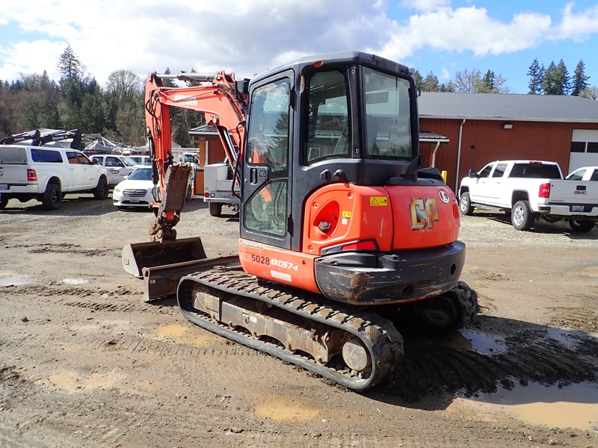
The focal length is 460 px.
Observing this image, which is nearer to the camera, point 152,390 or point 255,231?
point 152,390

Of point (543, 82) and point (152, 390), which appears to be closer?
point (152, 390)

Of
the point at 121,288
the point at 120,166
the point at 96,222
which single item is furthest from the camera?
the point at 120,166

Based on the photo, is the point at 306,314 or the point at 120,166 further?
the point at 120,166

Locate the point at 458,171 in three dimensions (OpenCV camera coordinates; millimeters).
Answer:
(7154, -2362, 20438)

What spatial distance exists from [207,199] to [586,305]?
10036 mm

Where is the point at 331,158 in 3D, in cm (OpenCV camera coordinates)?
(28, -56, 391)

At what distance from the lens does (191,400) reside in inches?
144

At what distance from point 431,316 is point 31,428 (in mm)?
3909

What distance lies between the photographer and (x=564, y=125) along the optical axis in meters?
20.4

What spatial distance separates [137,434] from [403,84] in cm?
370

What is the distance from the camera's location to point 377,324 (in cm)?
380

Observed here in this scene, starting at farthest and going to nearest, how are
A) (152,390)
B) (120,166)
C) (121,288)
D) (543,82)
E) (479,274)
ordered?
(543,82) → (120,166) → (479,274) → (121,288) → (152,390)

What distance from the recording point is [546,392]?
3965 mm

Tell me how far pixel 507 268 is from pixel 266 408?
21.1ft

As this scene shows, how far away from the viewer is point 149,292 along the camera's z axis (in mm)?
5832

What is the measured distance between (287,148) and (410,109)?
1257 millimetres

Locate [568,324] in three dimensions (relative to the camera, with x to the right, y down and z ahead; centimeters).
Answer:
(333, 124, 563)

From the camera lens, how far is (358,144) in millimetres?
3752

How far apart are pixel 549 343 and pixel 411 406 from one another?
2.31 metres

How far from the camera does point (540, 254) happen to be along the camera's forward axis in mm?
9805

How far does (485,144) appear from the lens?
66.8ft

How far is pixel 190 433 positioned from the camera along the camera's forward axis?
10.6 feet
